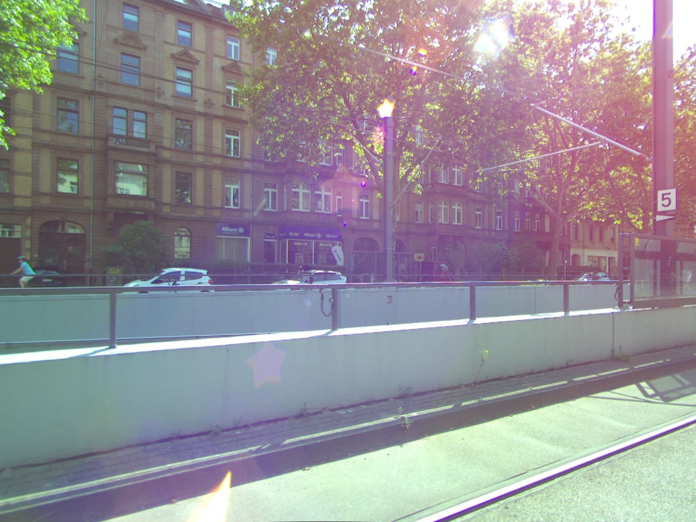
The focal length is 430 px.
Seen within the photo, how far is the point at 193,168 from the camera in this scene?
30.3m

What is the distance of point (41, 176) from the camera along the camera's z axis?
25188 mm

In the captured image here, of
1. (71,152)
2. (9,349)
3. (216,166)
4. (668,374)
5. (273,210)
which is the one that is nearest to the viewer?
(668,374)

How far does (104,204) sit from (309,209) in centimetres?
1450

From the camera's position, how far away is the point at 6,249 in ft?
79.8

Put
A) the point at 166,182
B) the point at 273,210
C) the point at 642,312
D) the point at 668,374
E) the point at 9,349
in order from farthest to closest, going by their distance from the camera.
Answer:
the point at 273,210
the point at 166,182
the point at 9,349
the point at 642,312
the point at 668,374

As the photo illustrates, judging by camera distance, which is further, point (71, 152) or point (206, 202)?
point (206, 202)

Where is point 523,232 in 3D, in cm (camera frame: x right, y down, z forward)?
(1711, -267, 4312)

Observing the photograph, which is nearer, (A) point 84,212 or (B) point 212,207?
(A) point 84,212

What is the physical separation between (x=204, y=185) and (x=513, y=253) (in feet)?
97.3

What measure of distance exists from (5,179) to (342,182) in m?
23.7

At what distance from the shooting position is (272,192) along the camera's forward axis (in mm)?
39836

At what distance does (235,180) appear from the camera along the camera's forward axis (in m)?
32.3

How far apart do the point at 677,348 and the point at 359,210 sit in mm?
32529

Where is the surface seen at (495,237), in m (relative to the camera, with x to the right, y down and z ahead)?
(16.36, -2.53, 48.85)

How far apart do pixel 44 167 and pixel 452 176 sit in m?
34.2

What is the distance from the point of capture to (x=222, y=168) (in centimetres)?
3152

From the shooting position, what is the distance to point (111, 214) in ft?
86.9

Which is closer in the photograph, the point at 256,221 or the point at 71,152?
the point at 71,152

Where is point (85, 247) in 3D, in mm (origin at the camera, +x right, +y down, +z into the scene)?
(-16789, -835, 26522)

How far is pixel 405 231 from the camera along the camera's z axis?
41.3 m

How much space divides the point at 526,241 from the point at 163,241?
32.8 metres

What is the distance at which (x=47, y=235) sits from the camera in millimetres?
25604
